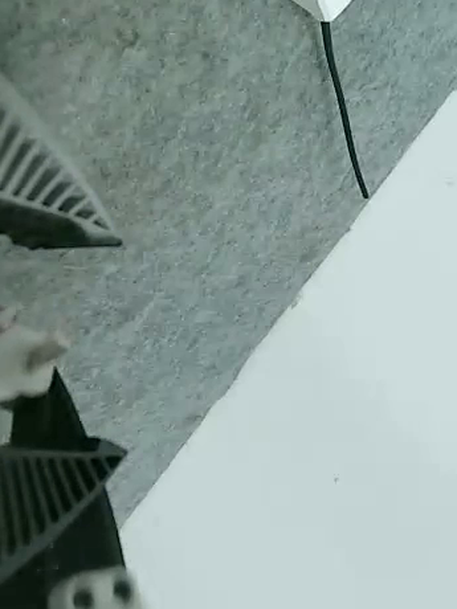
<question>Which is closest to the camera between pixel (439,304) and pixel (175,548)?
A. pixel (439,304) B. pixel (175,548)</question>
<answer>A</answer>
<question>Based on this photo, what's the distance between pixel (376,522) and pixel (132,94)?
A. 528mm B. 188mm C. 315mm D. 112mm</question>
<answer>C</answer>
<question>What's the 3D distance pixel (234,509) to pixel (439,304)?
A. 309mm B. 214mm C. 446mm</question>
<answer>B</answer>
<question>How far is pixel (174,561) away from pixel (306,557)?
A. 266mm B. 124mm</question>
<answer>B</answer>
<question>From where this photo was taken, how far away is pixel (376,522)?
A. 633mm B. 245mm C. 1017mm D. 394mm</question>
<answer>D</answer>
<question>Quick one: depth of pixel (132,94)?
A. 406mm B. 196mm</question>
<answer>B</answer>
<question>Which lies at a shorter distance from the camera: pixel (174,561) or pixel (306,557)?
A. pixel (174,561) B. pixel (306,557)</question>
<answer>B</answer>
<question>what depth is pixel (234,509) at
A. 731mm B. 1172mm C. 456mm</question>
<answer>C</answer>
